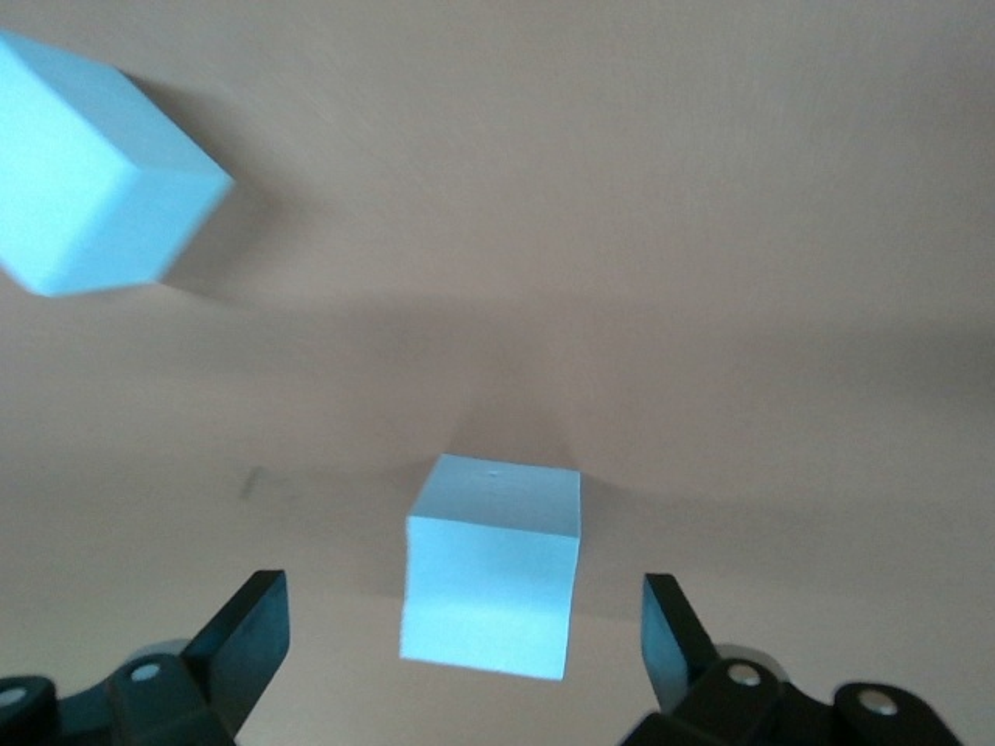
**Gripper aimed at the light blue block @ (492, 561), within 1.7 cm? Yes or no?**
yes

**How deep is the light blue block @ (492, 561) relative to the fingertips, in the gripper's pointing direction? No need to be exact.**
0.04 m

